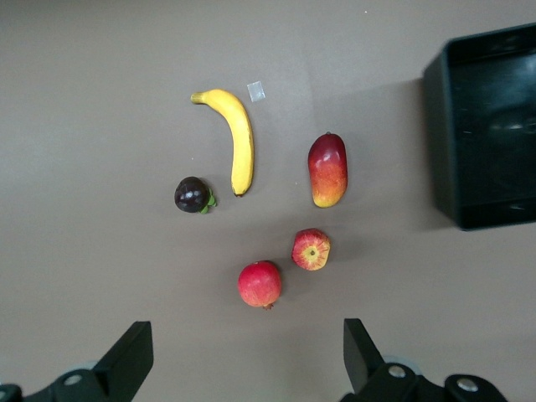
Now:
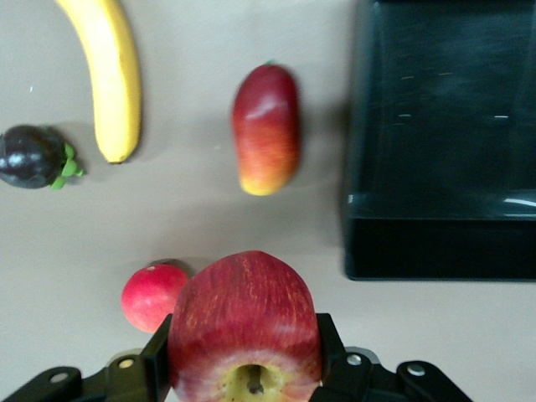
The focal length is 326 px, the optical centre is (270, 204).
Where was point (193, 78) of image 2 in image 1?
[283, 145]
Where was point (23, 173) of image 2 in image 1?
[190, 202]
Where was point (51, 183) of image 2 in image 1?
[202, 209]
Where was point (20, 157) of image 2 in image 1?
[190, 193]
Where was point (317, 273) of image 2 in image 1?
[363, 264]
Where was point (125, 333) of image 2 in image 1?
[228, 323]
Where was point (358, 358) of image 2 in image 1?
on the gripper
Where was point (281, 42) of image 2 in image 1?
[331, 123]
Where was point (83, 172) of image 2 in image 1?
[216, 205]
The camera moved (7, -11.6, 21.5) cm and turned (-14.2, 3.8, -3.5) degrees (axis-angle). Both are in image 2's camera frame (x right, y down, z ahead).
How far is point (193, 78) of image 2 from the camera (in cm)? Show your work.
Match in image 1: (283, 145)
Lens distortion: small
With the camera's turn undone = (283, 145) rotated by (14.2, -3.8, 3.5) degrees = (268, 56)
Shift in x = 268 − 193 = 75 px
Pixels from centre = 268 − 270 = -2 px
Depth = (focal length × move right − pixels from centre × move ahead) ÷ shift = (326 × 7 − (-2) × 21.5) ÷ 75 = (2282 − (-43)) ÷ 75 = 2325 ÷ 75 = 31.0 cm
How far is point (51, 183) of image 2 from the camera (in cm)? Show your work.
Match in image 1: (202, 209)
Lens distortion: small
With the camera's turn undone = (202, 209) rotated by (14.2, -3.8, 3.5) degrees = (179, 121)
Shift in x = 179 − 51 = 128 px
Pixels from centre = 179 − 270 = -91 px
Depth = (focal length × move right − pixels from centre × move ahead) ÷ shift = (326 × 7 − (-91) × 21.5) ÷ 128 = (2282 − (-1956.5)) ÷ 128 = 4238.5 ÷ 128 = 33.1 cm
